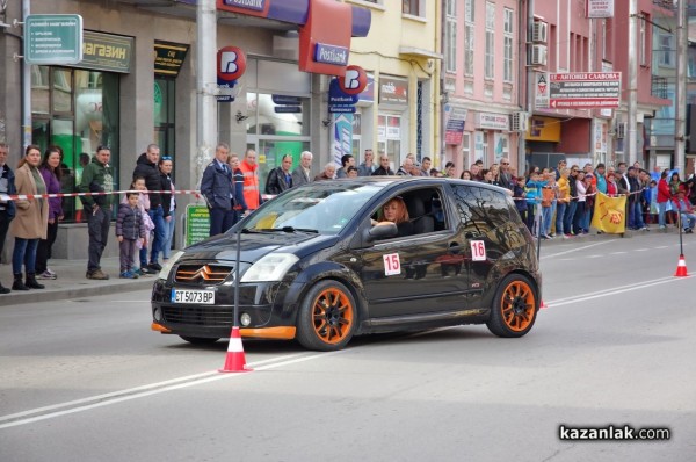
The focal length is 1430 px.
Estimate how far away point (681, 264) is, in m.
22.500
